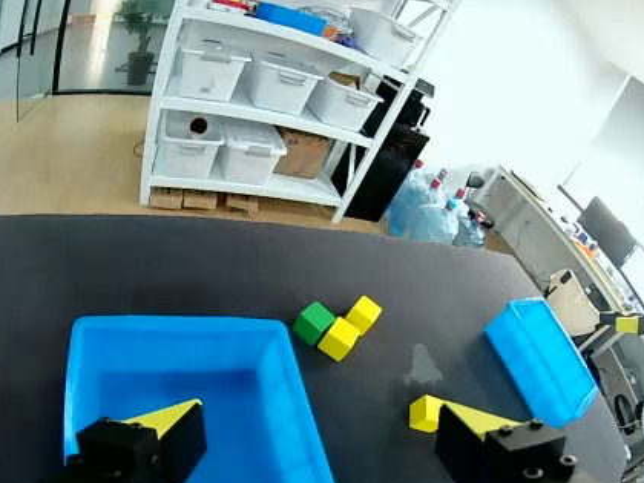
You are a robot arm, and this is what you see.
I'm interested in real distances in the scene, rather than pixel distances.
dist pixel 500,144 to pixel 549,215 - 88.6cm
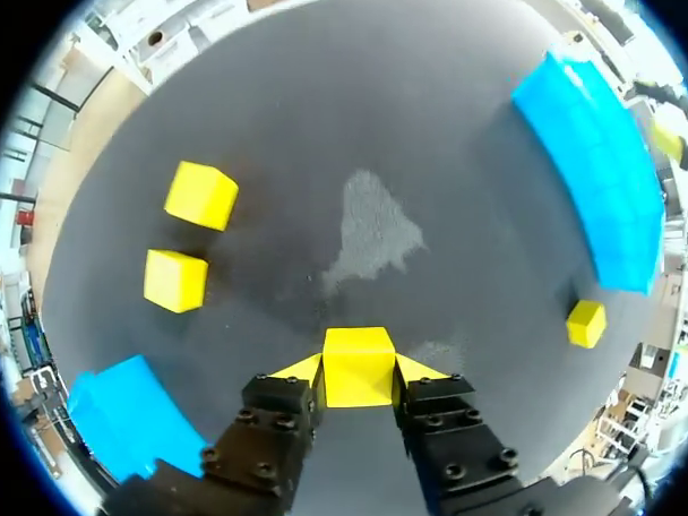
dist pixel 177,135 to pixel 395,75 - 17.8cm
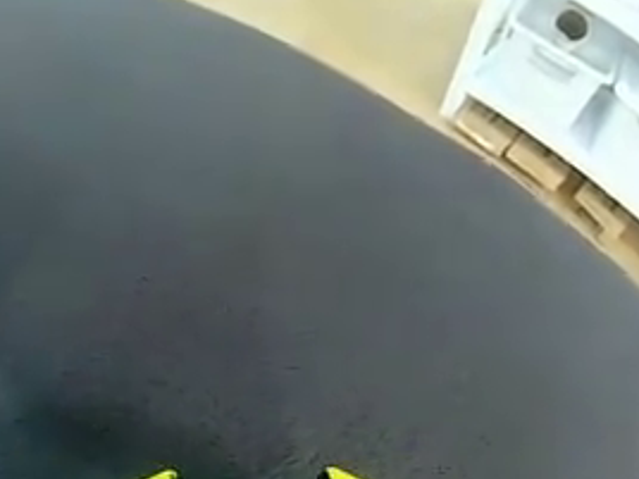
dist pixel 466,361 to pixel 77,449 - 11.2cm
